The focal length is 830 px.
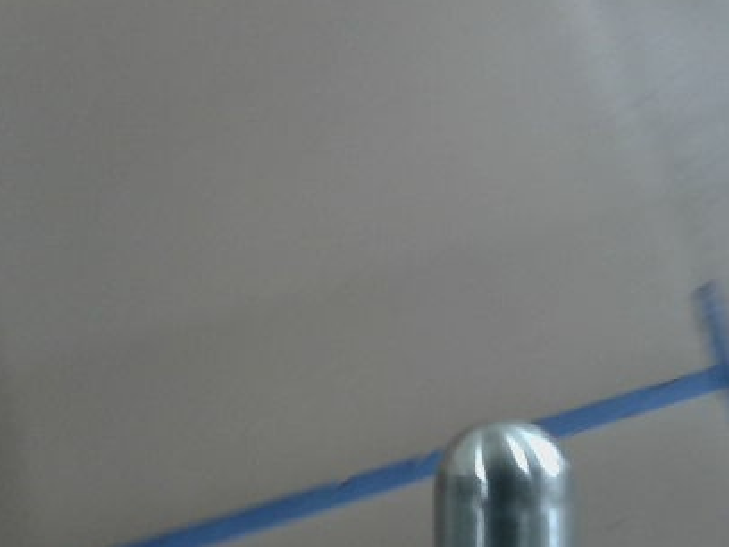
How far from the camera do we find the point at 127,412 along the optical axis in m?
0.329

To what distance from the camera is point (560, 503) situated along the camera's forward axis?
0.151 metres

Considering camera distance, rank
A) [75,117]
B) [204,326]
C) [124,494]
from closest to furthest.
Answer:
[124,494], [204,326], [75,117]

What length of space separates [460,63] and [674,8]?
0.361 feet

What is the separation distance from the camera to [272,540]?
12.30 inches

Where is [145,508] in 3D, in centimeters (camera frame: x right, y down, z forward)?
(-8.2, 8.8, 31.7)

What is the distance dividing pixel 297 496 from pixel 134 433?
0.219 ft

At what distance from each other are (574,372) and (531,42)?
0.157 meters

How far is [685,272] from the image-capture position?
0.349 meters

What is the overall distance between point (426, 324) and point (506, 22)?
0.152 m

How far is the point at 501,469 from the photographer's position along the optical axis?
0.449 feet

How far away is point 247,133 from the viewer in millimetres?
370

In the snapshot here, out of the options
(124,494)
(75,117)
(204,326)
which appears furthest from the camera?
(75,117)

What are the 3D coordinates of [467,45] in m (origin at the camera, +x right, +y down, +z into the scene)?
(0.048, -0.105, 0.385)

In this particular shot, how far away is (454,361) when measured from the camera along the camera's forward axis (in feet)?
1.101

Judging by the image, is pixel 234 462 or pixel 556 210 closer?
pixel 234 462

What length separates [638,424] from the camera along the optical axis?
12.87 inches

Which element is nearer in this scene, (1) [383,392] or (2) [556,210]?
(1) [383,392]

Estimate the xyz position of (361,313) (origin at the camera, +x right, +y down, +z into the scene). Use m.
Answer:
(-0.001, 0.017, 0.343)

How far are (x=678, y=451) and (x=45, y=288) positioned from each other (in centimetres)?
26.2

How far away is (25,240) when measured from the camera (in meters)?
0.353

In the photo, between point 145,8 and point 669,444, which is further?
point 145,8
